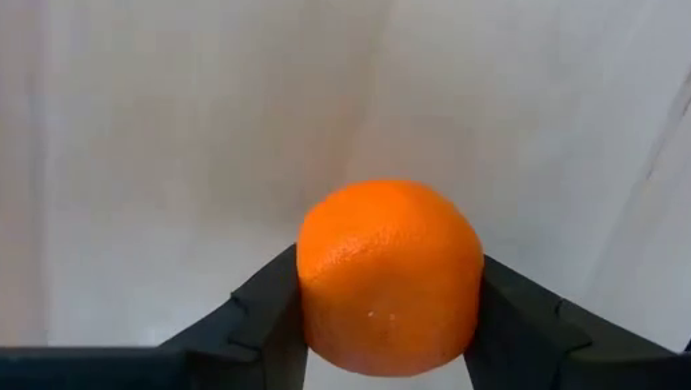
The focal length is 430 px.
the orange at (390, 277) depth estimate = 8 centimetres.
depth of the spot at pixel (411, 349) = 8 centimetres.
the orange at (390, 277) distance from the spot at pixel (462, 135) = 6 centimetres.
distance from the spot at pixel (411, 349) to the spot at pixel (647, 190) = 10 centimetres.
distance the spot at pixel (684, 218) to the spot at pixel (462, 378) = 9 centimetres.
viewer distance to the spot at pixel (647, 190) = 14 centimetres.
sensor-to-spot at pixel (74, 314) distance = 12 centimetres.
